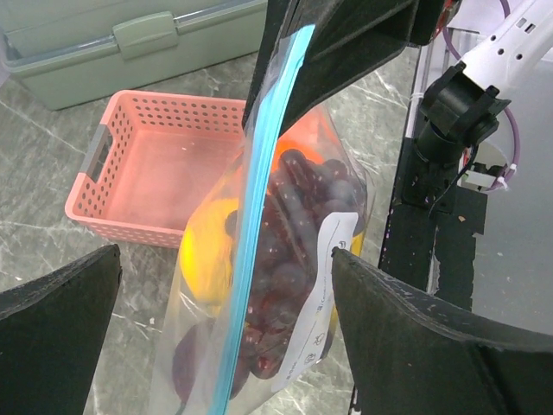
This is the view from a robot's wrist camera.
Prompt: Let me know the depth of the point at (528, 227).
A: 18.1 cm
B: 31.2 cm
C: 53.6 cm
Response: C

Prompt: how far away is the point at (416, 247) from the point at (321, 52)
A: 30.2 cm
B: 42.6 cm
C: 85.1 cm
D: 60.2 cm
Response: B

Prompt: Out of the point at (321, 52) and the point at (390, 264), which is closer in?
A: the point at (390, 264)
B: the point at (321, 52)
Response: B

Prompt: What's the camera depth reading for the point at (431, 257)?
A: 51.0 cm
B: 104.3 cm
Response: A

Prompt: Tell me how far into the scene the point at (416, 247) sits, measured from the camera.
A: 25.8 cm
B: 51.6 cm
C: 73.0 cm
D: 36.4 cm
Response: B

